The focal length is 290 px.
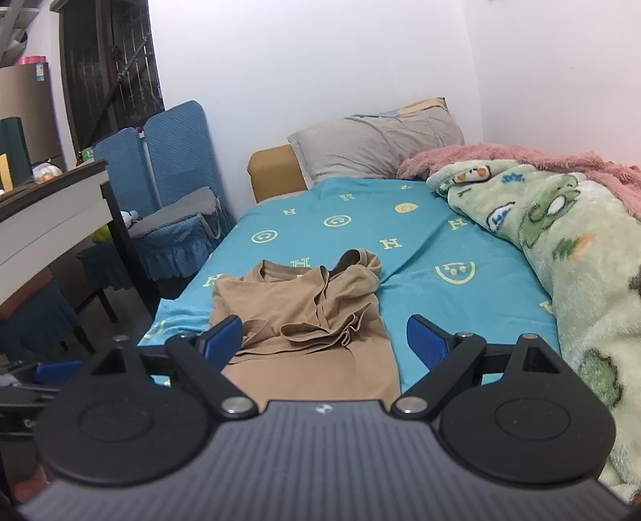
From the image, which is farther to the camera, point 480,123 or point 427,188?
point 480,123

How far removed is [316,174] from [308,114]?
346 mm

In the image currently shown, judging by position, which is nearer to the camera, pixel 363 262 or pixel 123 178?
pixel 363 262

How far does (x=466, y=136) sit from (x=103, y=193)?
149.5cm

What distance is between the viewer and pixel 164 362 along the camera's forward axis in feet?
0.258

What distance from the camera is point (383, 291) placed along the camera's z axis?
1.607 ft

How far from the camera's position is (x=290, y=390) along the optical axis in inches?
12.37

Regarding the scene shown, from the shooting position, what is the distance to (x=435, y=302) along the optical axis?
455 mm

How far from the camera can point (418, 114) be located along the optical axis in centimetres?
110.0

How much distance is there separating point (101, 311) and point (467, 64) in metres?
2.386

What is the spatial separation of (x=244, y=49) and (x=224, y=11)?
0.825 feet

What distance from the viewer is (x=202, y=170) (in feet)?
4.423

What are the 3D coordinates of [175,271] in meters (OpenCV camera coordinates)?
(-0.635, 0.100, 1.148)

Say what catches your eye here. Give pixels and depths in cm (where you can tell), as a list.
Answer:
- green cartoon blanket (561,257): 31.1 cm
- grey pillow (375,139): 108.1 cm
- table (51,217)

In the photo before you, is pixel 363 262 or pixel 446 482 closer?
pixel 446 482

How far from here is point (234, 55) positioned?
113.9 cm

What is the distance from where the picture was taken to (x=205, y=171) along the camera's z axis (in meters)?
1.351

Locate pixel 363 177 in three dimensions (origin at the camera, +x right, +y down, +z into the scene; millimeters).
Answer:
(139, -257, 1068)
